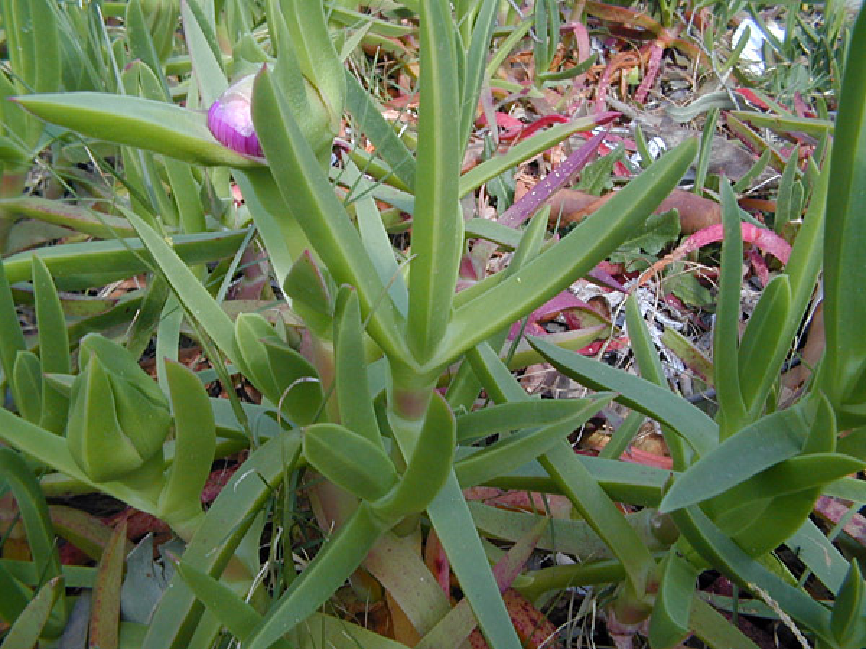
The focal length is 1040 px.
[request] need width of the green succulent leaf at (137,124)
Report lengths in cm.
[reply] 1.1 cm
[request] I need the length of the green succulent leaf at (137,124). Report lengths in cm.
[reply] 6.2 cm
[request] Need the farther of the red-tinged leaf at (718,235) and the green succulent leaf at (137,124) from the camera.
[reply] The red-tinged leaf
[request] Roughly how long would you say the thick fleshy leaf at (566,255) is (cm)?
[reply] 8.8 cm
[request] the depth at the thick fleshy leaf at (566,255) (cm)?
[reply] 27.3 cm
